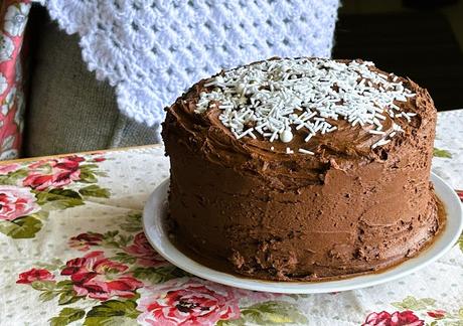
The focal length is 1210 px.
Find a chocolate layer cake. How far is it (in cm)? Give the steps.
Location: (303, 169)
Opposite edges: (172, 167), (428, 169)
Apparent span = √((428 − 172)² + (169 − 167)²) = 256 px
Real span ≈ 20.5 cm
Depth = focal length × real span ÷ apparent span = 1210 × 20.5 ÷ 256 = 96.9 cm
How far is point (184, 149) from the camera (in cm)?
98.7
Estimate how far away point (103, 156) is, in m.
1.23
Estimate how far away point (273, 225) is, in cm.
96.1
